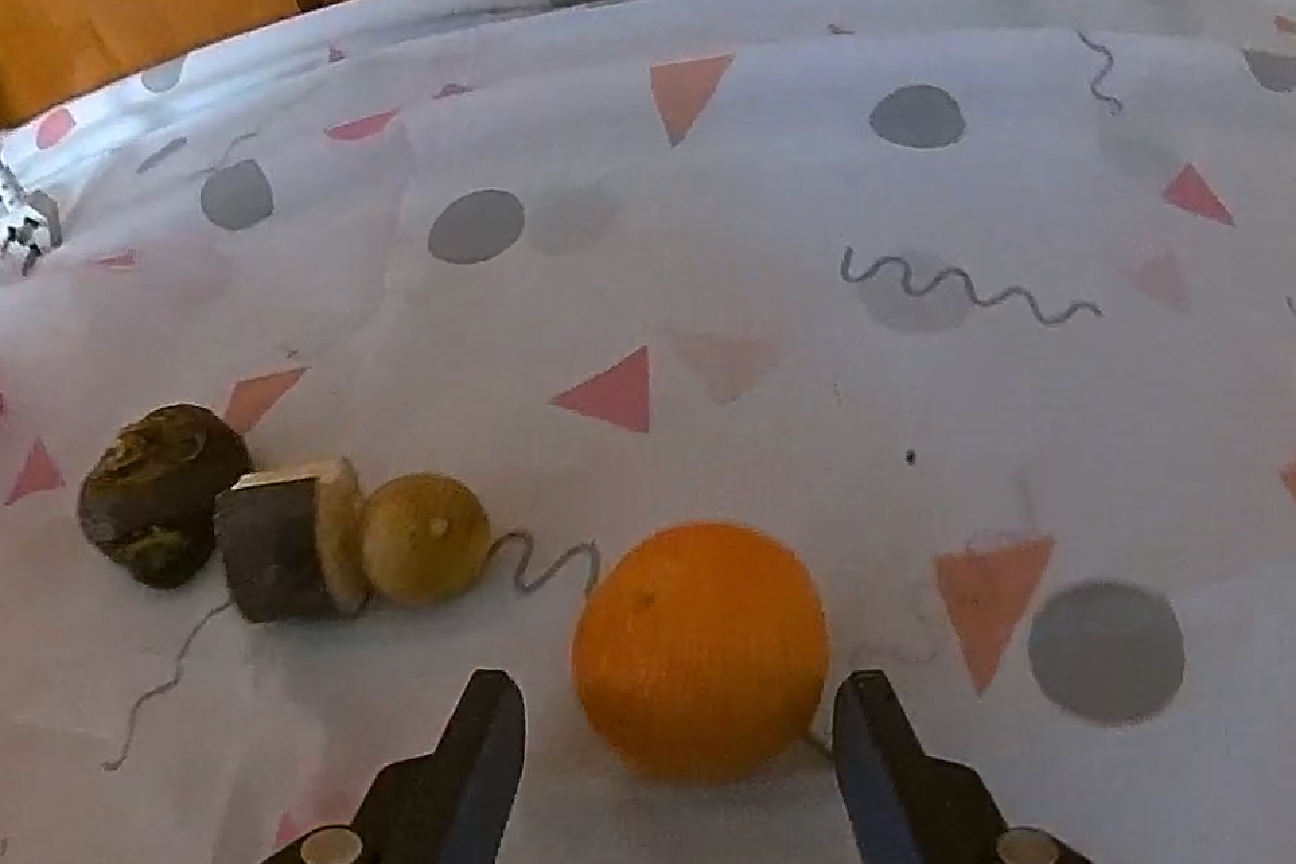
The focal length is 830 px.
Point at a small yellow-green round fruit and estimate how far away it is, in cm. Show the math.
Location: (428, 534)
Opposite edges: (427, 474), (427, 604)
Apparent span = 604 - 474 = 130 px
Real span: about 2.5 cm
Distance from the camera = focal length * real span / apparent span = 830 * 2.5 / 130 = 16.0 cm
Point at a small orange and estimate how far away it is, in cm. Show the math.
Location: (697, 656)
Opposite edges: (571, 651), (828, 651)
Apparent span = 828 - 571 = 257 px
Real span: about 3.8 cm
Distance from the camera = focal length * real span / apparent span = 830 * 3.8 / 257 = 12.3 cm
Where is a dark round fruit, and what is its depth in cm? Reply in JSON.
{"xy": [152, 491], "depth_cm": 16.1}
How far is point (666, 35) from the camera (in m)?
0.291
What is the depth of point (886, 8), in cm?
28.6
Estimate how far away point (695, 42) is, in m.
0.286
